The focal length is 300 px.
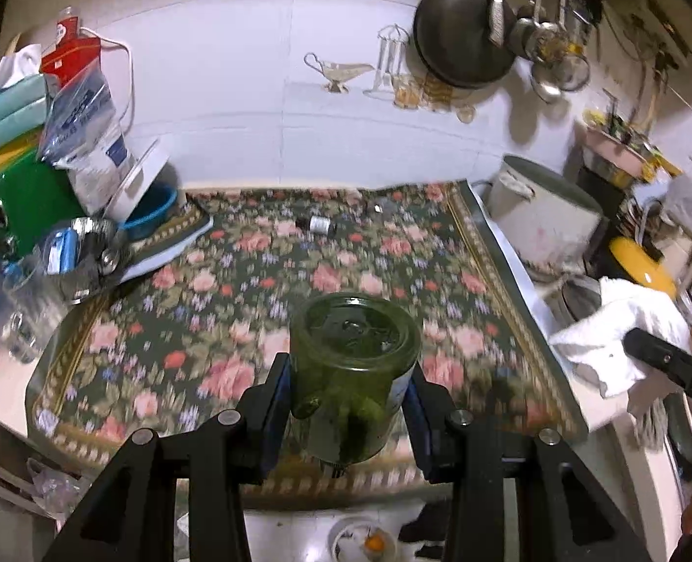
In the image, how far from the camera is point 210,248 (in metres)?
0.462

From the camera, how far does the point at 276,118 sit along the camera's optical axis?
0.492m

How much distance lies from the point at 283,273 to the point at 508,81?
59.1cm

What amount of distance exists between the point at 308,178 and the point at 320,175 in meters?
0.024

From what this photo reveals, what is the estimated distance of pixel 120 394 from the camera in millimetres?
251

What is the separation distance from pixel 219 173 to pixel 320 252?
11.03 inches

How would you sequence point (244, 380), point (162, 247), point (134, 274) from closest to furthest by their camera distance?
1. point (244, 380)
2. point (134, 274)
3. point (162, 247)

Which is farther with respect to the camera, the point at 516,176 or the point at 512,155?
the point at 512,155

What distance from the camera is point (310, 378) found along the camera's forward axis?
0.091 meters

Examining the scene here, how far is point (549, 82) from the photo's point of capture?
0.388 metres

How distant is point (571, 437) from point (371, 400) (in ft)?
1.233

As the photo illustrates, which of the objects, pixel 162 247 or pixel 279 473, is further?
pixel 162 247

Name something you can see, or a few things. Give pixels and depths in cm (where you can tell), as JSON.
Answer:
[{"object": "white label", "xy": [319, 224], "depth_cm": 51.6}, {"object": "floral-patterned counter mat", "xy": [228, 283], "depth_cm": 40.7}, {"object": "dark green glass bottle", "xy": [356, 361]}]

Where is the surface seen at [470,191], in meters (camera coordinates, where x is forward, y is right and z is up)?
(0.563, 0.255, 0.186)

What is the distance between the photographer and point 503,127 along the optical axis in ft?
1.747

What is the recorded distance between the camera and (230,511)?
0.145 ft

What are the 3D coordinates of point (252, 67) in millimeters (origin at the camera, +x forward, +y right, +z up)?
(418, -165, 380)

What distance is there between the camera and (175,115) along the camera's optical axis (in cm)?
44.7
